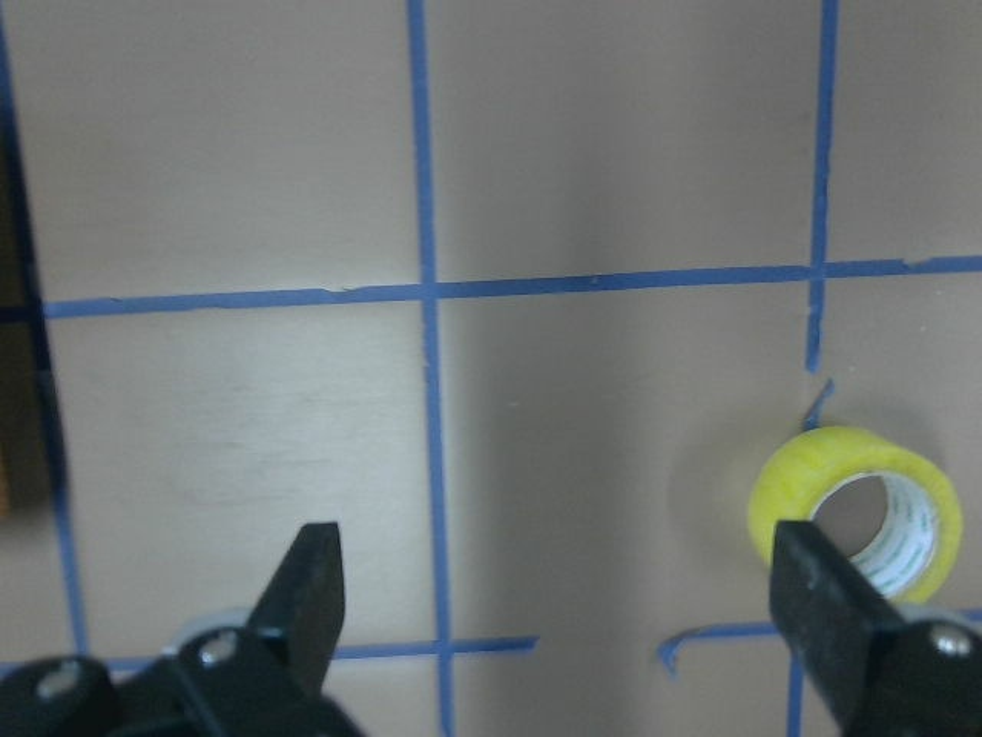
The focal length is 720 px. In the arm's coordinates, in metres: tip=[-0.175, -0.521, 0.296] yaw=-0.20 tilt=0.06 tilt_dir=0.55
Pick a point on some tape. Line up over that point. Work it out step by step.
Tape: at (909, 559)
Where the gripper would land: (510, 353)
Gap right in the image ~ 0.245 m
Gap up in the image ~ -0.132 m
Image right, in the arm's axes = (cos(yaw), sin(yaw)) = (cos(-0.20), sin(-0.20)) = (0.980, -0.199)
Image up, in the arm's axes = (-sin(yaw), cos(yaw)) = (0.199, 0.980)
Move = gap right * image right + gap up * image up = 0.245 * (0.980, -0.199) + (-0.132) * (0.199, 0.980) = (0.214, -0.178) m
New position = tip + move = (-0.175, -0.521) + (0.214, -0.178) = (0.039, -0.699) m
Distance to move = sqrt(0.214**2 + (-0.178)**2) = 0.278 m
Lined up already (within 0.02 m)? 0.278 >= 0.02, so no
